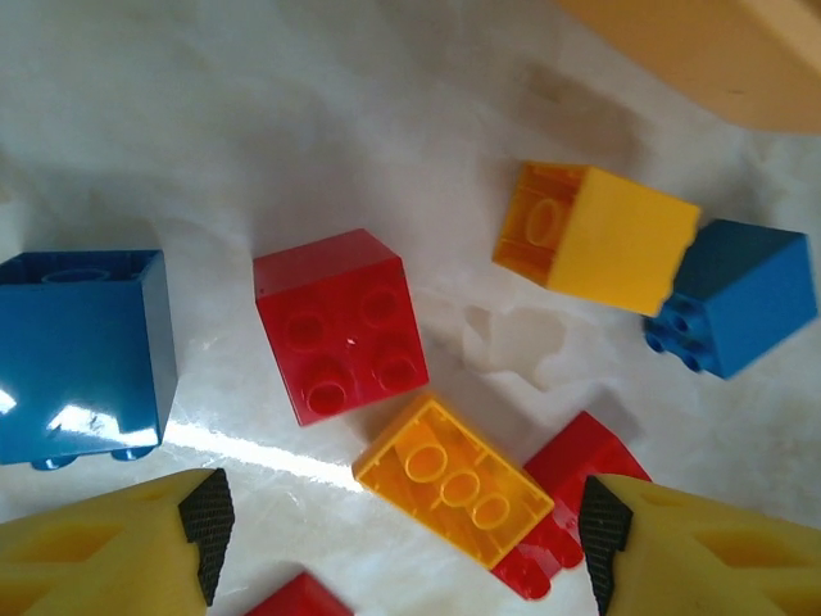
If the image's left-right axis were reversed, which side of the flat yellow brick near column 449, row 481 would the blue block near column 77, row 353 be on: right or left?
Right

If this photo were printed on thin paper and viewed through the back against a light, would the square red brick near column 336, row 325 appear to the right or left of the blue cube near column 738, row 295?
Right

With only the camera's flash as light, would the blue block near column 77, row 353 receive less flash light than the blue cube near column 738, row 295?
No

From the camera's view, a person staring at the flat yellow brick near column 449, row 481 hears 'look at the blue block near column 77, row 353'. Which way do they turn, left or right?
Left

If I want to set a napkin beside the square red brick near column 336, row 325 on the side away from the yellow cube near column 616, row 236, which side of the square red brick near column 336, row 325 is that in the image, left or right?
Left

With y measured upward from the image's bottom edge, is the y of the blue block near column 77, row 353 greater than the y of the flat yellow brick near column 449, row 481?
Yes

